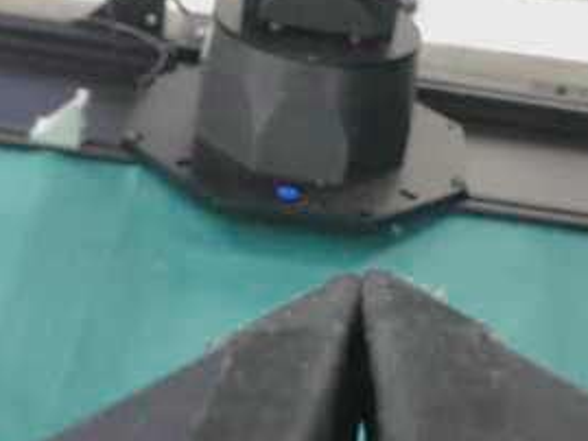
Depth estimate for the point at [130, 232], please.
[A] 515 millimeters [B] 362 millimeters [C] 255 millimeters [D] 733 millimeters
D
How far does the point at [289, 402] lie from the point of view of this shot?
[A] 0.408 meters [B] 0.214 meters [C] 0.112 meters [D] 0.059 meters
C
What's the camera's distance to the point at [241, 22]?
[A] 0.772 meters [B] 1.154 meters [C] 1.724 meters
A
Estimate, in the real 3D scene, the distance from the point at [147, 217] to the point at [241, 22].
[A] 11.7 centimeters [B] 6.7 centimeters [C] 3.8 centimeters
A
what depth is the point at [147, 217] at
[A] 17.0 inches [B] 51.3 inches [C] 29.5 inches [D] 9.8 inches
C
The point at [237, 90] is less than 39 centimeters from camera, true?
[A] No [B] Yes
A
